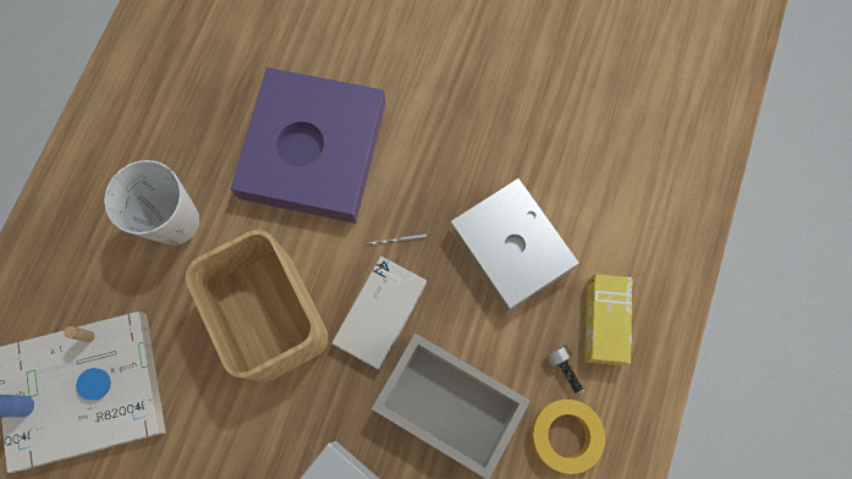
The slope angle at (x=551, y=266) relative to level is 0°.
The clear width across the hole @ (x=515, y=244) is 1.7cm.
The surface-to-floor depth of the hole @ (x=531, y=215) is 0.4cm.
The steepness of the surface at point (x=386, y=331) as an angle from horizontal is 0°.
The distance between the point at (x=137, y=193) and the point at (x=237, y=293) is 11.4cm.
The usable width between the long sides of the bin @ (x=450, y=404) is 5.3cm.
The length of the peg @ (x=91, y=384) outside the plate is 0.7cm.
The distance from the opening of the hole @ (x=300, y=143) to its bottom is 1.3cm.
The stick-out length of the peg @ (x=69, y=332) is 3.4cm.
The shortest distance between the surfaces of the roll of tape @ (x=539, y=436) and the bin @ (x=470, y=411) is 1.2cm.
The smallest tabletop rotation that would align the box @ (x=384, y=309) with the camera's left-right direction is 62°.
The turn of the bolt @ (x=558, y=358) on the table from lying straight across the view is 62°.
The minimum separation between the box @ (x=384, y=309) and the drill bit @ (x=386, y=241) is 1.3cm.
